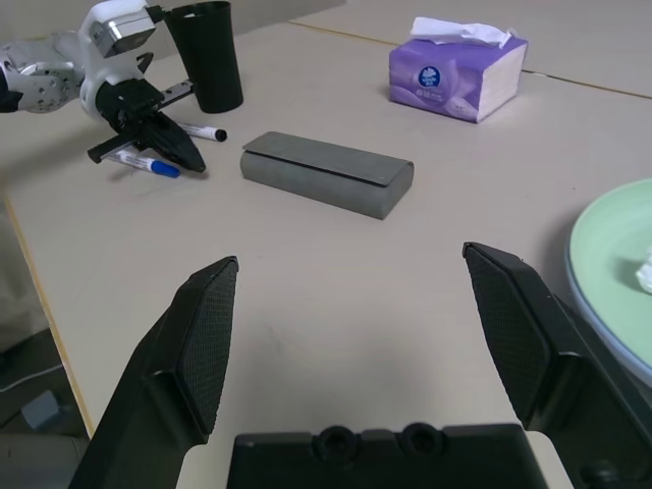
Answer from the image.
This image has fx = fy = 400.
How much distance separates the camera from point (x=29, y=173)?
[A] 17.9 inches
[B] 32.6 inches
[A] 17.9 inches
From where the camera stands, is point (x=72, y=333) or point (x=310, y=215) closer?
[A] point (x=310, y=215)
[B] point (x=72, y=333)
[B] point (x=72, y=333)
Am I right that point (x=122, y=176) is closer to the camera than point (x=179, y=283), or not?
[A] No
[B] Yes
[A] No
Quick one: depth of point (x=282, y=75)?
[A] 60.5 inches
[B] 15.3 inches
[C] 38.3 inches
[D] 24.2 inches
[D] 24.2 inches
